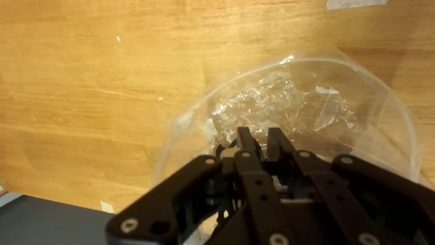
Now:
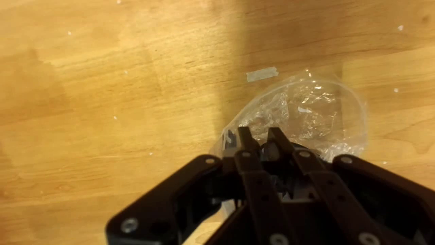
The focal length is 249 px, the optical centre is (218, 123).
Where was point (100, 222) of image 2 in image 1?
[96, 168]
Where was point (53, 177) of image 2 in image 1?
[46, 104]
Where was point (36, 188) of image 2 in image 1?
[28, 112]
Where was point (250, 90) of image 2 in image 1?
[328, 24]
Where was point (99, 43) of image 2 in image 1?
out of view
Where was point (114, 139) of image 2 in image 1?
[116, 70]
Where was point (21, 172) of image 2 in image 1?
[12, 91]
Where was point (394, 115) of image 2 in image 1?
out of view
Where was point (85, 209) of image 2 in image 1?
[80, 149]
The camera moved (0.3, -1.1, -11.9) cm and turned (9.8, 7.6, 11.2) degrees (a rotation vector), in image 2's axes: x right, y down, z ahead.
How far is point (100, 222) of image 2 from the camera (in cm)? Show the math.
Same point in image 1: (96, 168)
Lens distortion: small
Without the rotation = (96, 168) rotated by (-9.8, -7.6, -11.2) degrees = (61, 249)
Shift in x = 61 - 100 = -39 px
Pixels from centre = 61 - 218 = -157 px
Depth = (focal length · move right - pixels from centre · move ahead) / shift = (249 · 0.3 - (-157) · (-11.9)) / (-39) = (74.7 - 1868.3) / (-39) = -1793.6 / (-39) = 46.0 cm
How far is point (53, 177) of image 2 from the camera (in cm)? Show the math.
Same point in image 1: (46, 104)
Lens distortion: small
Without the rotation = (46, 104) rotated by (-9.8, -7.6, -11.2) degrees = (-7, 188)
Shift in x = -7 - 53 = -60 px
Pixels from centre = -7 - 218 = -225 px
Depth = (focal length · move right - pixels from centre · move ahead) / shift = (249 · 0.3 - (-225) · (-11.9)) / (-60) = (74.7 - 2677.5) / (-60) = -2602.8 / (-60) = 43.4 cm
